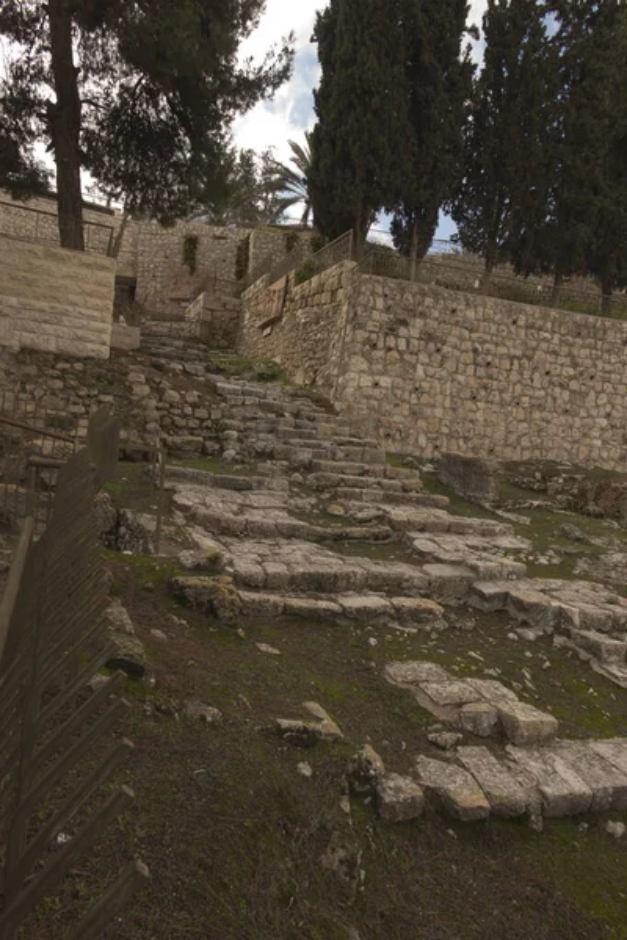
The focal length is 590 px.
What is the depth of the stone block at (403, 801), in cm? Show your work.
Opposite edges: (395, 773), (395, 823)
Real size: about 23.2 cm
Size in the image = 823 - 773 = 50 px
Depth = focal length * real size / size in the image = 590 * 23.2 / 50 = 273.8 cm
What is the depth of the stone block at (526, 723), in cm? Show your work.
Opposite edges: (500, 723), (558, 723)
Real size: about 35.1 cm
Size in the image = 558 - 500 = 58 px
Depth = focal length * real size / size in the image = 590 * 35.1 / 58 = 357.1 cm
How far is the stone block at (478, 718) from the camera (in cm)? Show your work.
Opposite edges: (458, 719), (497, 719)
Real size: about 23.6 cm
Size in the image = 497 - 458 = 39 px
Depth = focal length * real size / size in the image = 590 * 23.6 / 39 = 357.0 cm
